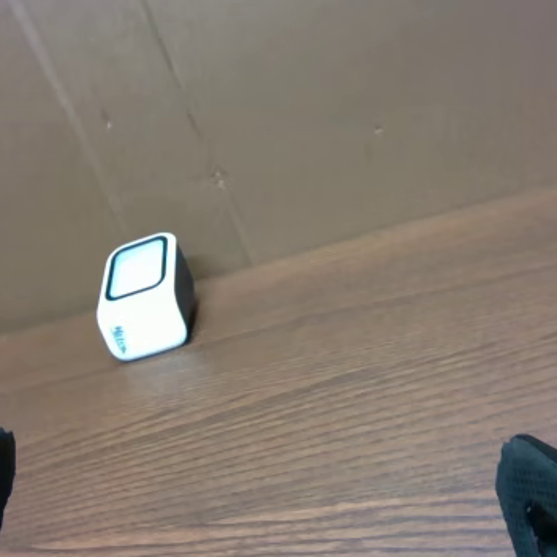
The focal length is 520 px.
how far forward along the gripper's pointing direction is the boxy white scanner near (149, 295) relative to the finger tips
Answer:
It's 39.5 cm.
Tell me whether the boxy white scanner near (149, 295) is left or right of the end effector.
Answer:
Left, judging by the image.
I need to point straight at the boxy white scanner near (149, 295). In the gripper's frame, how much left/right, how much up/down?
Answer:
The gripper should go 11.1 cm left and 17.0 cm down.
